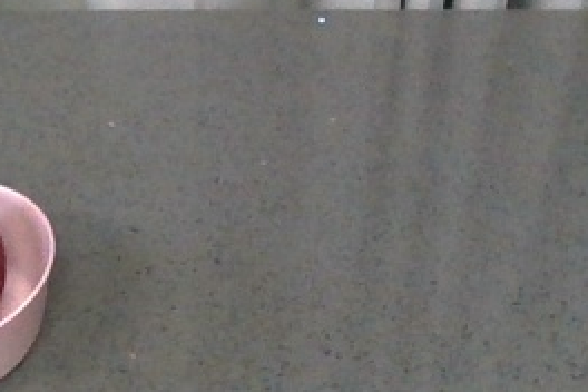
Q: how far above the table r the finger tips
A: I'd estimate 23.0 centimetres.
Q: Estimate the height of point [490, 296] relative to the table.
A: Its height is 0.0 centimetres.
